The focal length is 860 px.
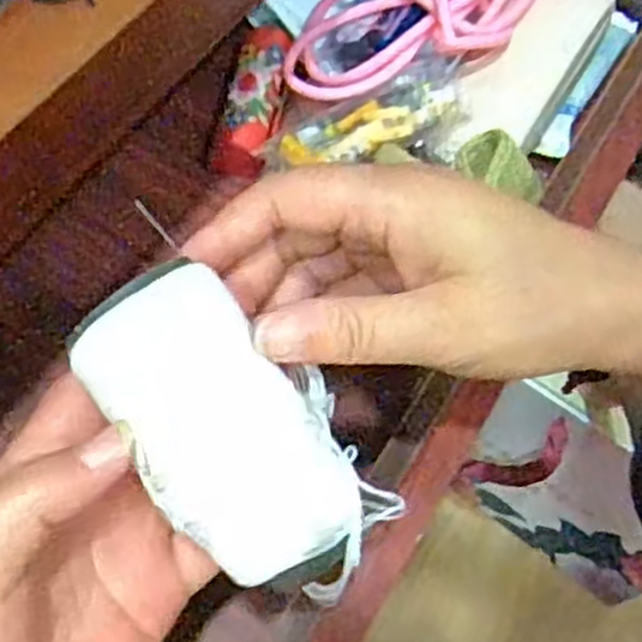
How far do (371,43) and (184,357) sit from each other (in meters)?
0.291

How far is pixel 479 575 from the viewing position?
98.6 centimetres

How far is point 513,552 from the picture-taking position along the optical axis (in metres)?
0.983

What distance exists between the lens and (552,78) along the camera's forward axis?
49.0cm

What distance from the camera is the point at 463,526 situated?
3.268 ft

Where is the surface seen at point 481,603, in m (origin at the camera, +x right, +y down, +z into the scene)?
(0.175, 0.306, 0.980)

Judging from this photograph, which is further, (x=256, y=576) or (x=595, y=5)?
(x=595, y=5)

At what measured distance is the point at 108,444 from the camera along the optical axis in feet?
0.834

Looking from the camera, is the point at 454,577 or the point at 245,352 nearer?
the point at 245,352

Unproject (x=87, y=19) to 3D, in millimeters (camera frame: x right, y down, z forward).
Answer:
(-86, -110, 304)

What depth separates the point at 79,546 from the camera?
28.6 centimetres

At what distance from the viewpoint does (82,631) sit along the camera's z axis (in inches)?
11.01

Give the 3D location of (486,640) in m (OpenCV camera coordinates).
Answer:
(0.178, 0.343, 0.975)

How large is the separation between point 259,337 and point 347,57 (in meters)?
0.287

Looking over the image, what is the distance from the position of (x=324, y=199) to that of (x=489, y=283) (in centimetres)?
5.8

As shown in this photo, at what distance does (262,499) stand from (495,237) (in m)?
0.105

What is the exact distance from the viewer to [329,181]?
0.275 m

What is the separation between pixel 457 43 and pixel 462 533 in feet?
2.171

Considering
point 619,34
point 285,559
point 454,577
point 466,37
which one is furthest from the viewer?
point 454,577

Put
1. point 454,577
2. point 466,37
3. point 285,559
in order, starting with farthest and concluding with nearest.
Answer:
point 454,577
point 466,37
point 285,559

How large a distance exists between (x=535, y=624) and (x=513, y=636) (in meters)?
0.028

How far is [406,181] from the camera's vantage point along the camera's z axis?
0.267m

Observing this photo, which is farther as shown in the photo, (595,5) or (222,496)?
(595,5)
